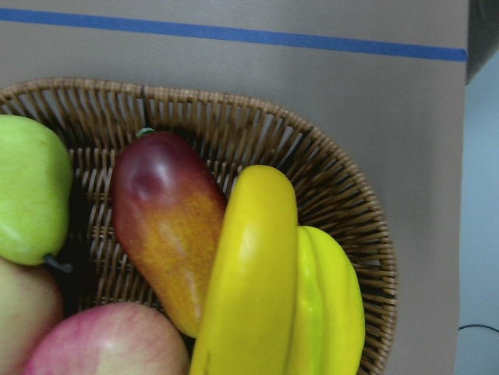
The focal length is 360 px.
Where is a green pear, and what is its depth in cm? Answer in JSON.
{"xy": [35, 162], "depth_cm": 19.1}
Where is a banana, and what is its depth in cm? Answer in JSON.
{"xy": [246, 320], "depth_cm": 13.3}
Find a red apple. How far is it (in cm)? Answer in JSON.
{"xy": [120, 337], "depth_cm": 16.3}
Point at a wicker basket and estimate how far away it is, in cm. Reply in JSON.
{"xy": [236, 132], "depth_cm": 22.7}
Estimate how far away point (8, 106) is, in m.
0.218
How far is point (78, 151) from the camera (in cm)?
24.4
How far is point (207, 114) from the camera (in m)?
0.221
